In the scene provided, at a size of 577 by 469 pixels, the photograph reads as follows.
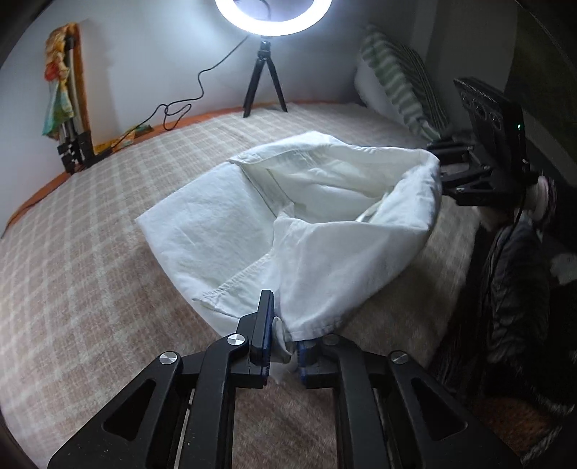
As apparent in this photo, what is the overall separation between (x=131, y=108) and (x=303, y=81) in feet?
1.738

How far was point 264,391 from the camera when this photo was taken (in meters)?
0.130

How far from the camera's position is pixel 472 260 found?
0.786 feet

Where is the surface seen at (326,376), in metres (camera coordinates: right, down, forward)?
(0.015, 0.048, 0.065)

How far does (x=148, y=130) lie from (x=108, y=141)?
10.3 centimetres

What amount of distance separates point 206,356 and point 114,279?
0.173 m

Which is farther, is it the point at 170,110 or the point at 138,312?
the point at 170,110

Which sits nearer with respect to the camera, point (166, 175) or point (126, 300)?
point (126, 300)

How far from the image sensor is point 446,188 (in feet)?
0.627

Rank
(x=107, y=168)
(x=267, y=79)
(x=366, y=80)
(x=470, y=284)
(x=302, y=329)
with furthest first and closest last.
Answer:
(x=366, y=80) > (x=267, y=79) > (x=107, y=168) > (x=470, y=284) > (x=302, y=329)

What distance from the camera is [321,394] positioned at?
0.128m

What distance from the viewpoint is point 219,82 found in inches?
17.12

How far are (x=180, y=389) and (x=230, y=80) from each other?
0.605m

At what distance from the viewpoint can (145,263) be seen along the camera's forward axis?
0.605 feet

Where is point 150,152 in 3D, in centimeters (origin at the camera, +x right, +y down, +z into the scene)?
(-23.2, -14.9, 31.4)

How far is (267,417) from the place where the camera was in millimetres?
115

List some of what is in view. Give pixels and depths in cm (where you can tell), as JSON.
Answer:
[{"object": "colourful scarf", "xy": [54, 111]}, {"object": "small tripod", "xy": [264, 53], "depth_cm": 37.7}, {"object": "white cloth garment", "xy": [289, 217]}, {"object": "striped pillow", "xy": [400, 79], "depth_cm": 57.9}, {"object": "checked bedcover", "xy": [90, 271]}]

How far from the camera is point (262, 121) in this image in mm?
431
